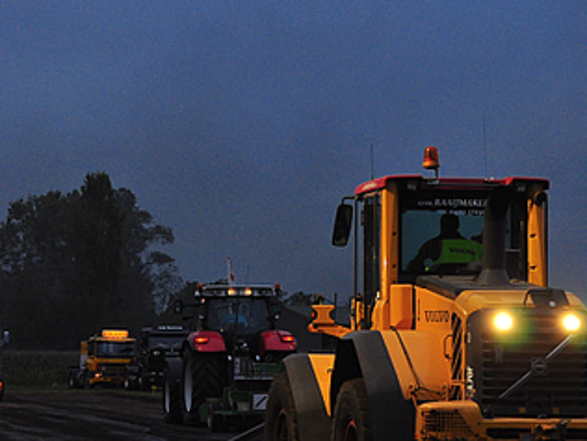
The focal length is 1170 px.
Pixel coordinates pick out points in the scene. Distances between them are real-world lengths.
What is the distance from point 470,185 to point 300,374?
267cm

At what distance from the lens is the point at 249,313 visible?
82.0 feet

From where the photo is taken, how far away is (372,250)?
11679 mm

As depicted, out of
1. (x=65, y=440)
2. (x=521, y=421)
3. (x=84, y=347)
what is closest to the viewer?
(x=521, y=421)

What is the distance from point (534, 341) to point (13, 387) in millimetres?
48316

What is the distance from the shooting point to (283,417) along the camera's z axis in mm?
12887

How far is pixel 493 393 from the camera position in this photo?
9.78 m

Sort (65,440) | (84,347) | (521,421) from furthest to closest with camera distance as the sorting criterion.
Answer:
(84,347) > (65,440) > (521,421)

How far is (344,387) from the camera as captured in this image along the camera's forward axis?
35.6 feet

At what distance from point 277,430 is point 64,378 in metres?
51.6

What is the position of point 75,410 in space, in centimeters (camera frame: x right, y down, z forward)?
(-628, 546, 3371)

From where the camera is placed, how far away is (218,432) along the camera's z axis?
24.0m

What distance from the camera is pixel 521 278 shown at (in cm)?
1113

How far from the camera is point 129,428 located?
25618 mm

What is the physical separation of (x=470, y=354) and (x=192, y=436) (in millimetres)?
13969

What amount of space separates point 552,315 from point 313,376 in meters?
2.99

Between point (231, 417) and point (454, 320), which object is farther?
point (231, 417)

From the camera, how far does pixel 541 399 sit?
9872mm

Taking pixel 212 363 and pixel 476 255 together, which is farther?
pixel 212 363

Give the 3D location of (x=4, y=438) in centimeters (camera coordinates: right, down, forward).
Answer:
(-564, 425, 2287)

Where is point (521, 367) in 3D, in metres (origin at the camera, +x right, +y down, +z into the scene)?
(1.91, 1.23, 9.83)

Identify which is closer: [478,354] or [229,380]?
[478,354]

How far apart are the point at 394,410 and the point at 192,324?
54.3 feet
